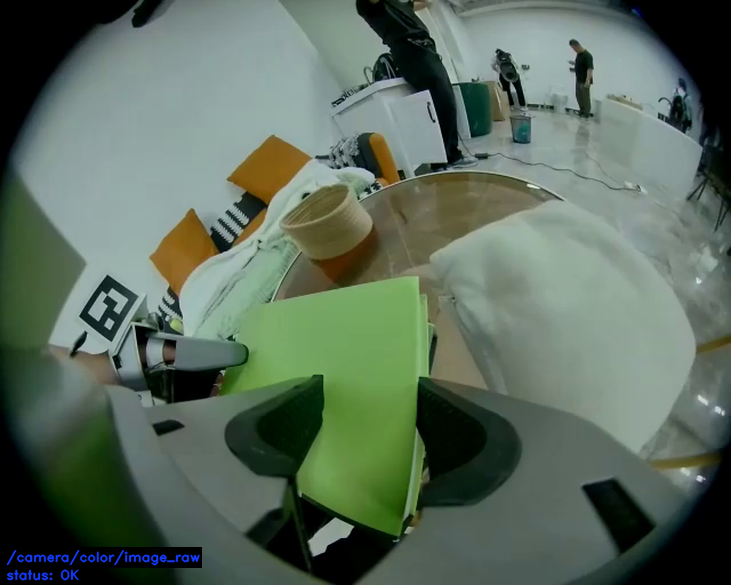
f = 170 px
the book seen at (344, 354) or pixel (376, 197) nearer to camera The book seen at (344, 354) is closer to the camera.
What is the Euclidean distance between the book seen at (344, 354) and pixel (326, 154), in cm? The distance is about 112.0 cm.
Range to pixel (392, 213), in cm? About 38.2 cm.
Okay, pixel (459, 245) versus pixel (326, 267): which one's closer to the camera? I'd say pixel (459, 245).
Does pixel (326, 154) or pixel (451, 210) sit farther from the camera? The more distant is pixel (326, 154).
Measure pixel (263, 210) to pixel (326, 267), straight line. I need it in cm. Somewhere around 85.7 cm.
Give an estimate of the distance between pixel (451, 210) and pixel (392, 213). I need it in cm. Estimated: 13.4 cm.
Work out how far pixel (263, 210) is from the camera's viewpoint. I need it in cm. The camera is 87.0 cm from pixel (263, 210).
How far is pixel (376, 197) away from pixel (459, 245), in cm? The distance is about 34.4 cm.
